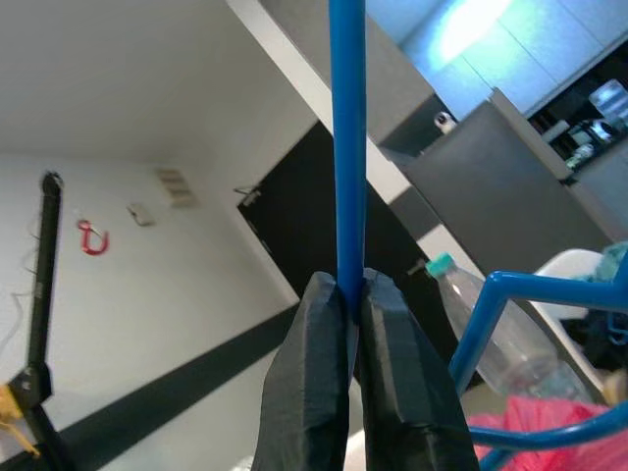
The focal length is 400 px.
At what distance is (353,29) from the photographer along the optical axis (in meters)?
0.072

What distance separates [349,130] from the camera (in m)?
0.078

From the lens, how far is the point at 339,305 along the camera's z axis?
8.7 centimetres

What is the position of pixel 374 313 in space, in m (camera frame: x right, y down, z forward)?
(0.011, 0.015, 0.080)

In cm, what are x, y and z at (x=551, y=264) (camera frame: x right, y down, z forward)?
(55.9, 6.5, 94.5)

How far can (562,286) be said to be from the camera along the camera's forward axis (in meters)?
0.105

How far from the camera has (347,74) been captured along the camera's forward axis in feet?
0.243

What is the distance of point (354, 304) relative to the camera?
0.094 m

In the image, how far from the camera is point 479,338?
11.8 cm

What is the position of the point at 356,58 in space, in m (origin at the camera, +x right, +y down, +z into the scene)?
(0.007, -0.033, 0.073)

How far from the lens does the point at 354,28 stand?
0.235 feet

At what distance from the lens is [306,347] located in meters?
0.070
